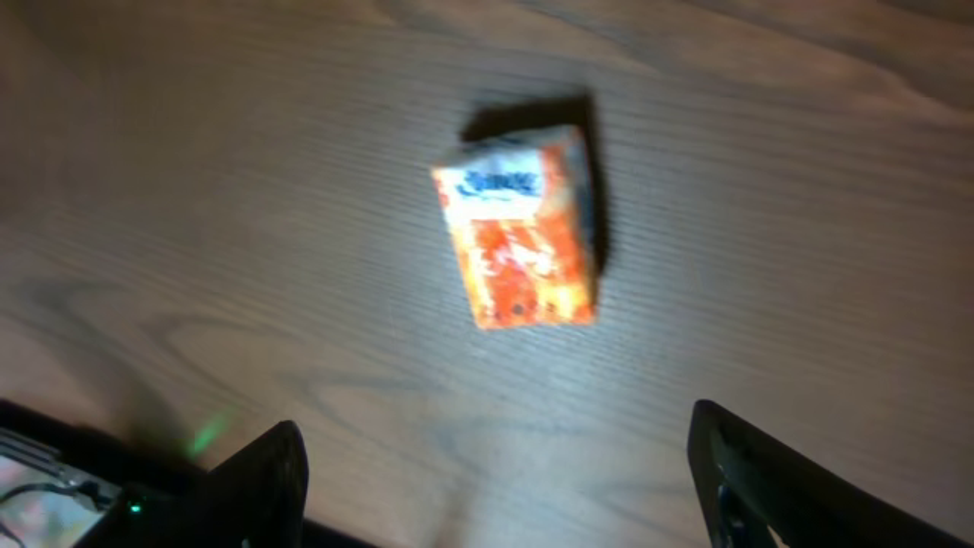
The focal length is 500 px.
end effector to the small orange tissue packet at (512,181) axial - 3.8 inches
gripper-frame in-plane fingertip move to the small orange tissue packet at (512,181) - right 0.4 inches, up 1.1 inches
